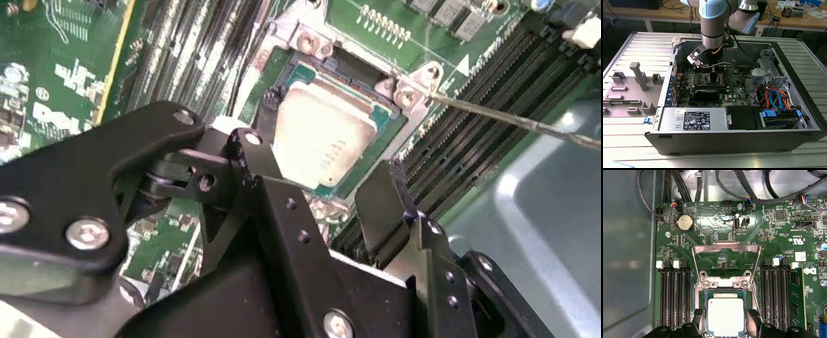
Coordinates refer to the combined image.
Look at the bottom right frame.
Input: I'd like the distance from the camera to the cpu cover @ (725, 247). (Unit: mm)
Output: 173
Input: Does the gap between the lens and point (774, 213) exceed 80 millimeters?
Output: yes
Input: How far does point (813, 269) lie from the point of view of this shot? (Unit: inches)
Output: 6.7
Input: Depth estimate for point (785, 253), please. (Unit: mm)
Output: 173
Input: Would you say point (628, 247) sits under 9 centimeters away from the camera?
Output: no
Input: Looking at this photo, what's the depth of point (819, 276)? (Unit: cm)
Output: 16.8
